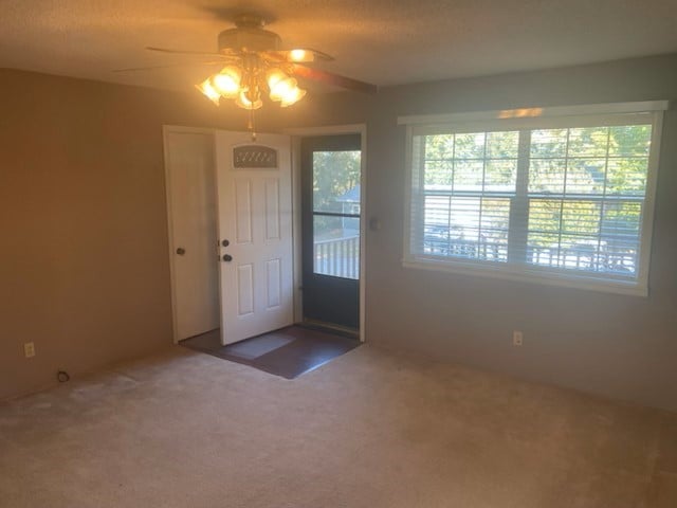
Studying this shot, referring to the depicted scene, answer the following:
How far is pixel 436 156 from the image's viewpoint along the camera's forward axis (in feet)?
13.5

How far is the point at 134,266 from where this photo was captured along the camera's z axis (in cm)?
425

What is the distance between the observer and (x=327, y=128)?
4609mm

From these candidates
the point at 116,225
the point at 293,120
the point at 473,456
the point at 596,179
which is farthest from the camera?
the point at 293,120

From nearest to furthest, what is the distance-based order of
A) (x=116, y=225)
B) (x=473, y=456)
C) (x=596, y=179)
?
(x=473, y=456) → (x=596, y=179) → (x=116, y=225)

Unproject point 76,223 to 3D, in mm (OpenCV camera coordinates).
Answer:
(-1941, -224, 3828)

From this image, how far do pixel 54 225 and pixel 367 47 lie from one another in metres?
2.54

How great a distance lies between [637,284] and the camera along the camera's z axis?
337 cm

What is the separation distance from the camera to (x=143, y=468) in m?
2.74

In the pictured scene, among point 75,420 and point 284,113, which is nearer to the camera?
point 75,420

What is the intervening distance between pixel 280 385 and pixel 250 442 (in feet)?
2.57

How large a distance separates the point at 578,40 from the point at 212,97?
194cm

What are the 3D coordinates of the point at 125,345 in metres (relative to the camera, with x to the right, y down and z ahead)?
(-1.75, 0.75, 4.25)

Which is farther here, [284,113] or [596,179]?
[284,113]

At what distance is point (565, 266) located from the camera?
3656 mm

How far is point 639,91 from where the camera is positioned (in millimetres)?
3203

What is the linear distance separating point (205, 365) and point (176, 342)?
25.5 inches

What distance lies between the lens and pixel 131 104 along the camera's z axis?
4055 millimetres

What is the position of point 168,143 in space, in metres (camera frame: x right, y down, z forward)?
(-1.43, -0.93, 4.35)

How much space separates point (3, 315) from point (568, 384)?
13.0 ft

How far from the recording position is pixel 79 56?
303 centimetres

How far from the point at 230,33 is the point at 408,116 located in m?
2.10

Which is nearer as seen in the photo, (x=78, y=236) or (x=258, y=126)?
(x=78, y=236)
